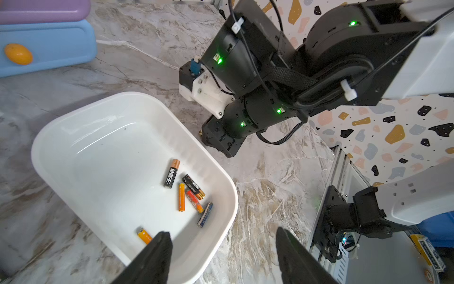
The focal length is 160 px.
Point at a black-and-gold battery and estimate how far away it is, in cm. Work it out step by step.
Pixel: (188, 180)
Endpoints: (184, 176), (203, 197)
Apparent size = √((203 − 184)² + (197 − 176)²) = 28 px
Real size ≈ 5.0 cm
Distance = focal length × real size ÷ apparent size = 160 × 5.0 ÷ 28 = 28.6 cm
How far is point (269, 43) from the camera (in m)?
0.15
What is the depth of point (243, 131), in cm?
23.4
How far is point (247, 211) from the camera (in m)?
0.33
